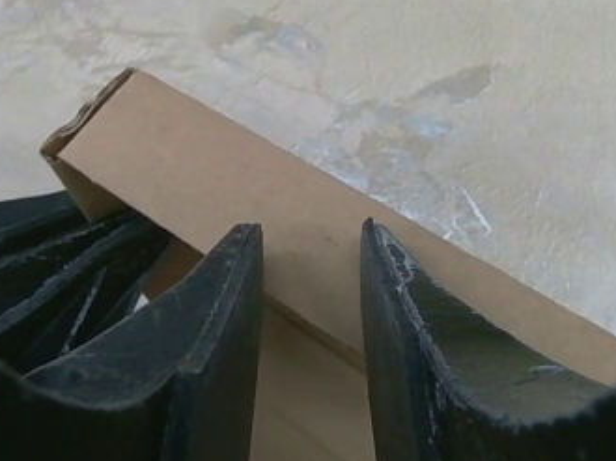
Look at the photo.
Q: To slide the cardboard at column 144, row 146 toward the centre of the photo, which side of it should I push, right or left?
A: Left
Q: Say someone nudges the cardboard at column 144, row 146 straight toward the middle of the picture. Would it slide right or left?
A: Right
